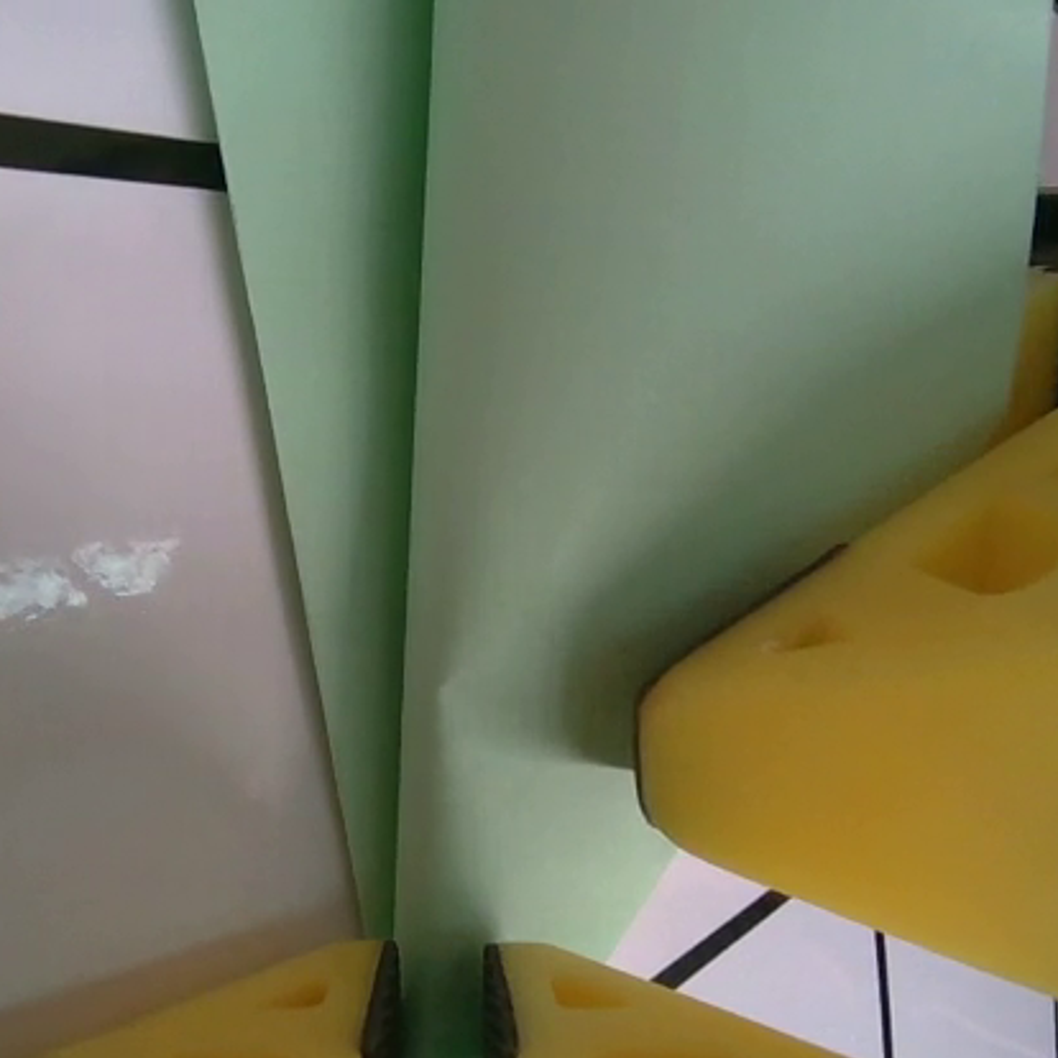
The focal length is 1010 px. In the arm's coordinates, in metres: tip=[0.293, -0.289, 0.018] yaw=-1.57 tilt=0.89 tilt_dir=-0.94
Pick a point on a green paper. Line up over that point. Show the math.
Green paper: at (315, 77)
Where the gripper would land: (400, 972)
Gap right in the picture ~ -0.012 m
Gap up in the picture ~ 0.082 m
Picture right, in the arm's axes = (cos(yaw), sin(yaw)) = (cos(-1.57), sin(-1.57)) = (0.001, -1.000)
Picture up, in the arm's axes = (-sin(yaw), cos(yaw)) = (1.000, 0.001)
Move = gap right * picture right + gap up * picture up = -0.012 * (0.001, -1.000) + 0.082 * (1.000, 0.001) = (0.082, 0.012) m
Target = tip + move = (0.293, -0.289) + (0.082, 0.012) = (0.375, -0.277) m
Length of the move = sqrt(0.082**2 + 0.012**2) = 0.083 m
Lined up already (within 0.02 m)? 0.083 >= 0.02, so no
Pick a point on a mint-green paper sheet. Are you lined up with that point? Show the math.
Mint-green paper sheet: at (729, 223)
Where the gripper would land: (400, 972)
Gap right in the picture ~ 0.017 m
Gap up in the picture ~ 0.070 m
Picture right, in the arm's axes = (cos(yaw), sin(yaw)) = (cos(-1.57), sin(-1.57)) = (0.001, -1.000)
Picture up, in the arm's axes = (-sin(yaw), cos(yaw)) = (1.000, 0.001)
Move = gap right * picture right + gap up * picture up = 0.017 * (0.001, -1.000) + 0.070 * (1.000, 0.001) = (0.070, -0.017) m
Target = tip + move = (0.293, -0.289) + (0.070, -0.017) = (0.363, -0.306) m
Length of the move = sqrt(0.070**2 + (-0.017)**2) = 0.072 m
Lined up (within 0.02 m)? 0.072 >= 0.02, so no
